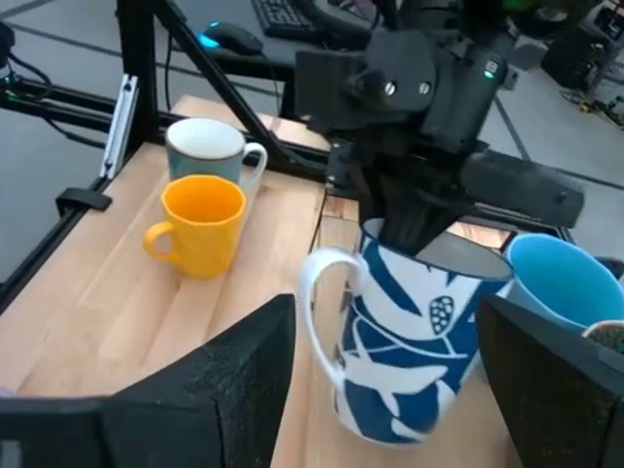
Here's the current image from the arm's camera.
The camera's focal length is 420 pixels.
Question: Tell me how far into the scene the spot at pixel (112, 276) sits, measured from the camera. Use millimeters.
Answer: 505 mm.

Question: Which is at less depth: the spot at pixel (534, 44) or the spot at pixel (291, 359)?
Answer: The spot at pixel (291, 359).

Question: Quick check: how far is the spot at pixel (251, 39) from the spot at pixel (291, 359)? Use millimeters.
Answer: 916 mm.

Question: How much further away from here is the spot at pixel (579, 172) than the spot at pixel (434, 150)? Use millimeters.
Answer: 2688 mm.

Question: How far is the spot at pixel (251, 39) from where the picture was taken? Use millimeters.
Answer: 896 mm.

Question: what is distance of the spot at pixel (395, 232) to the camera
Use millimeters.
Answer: 240 mm.

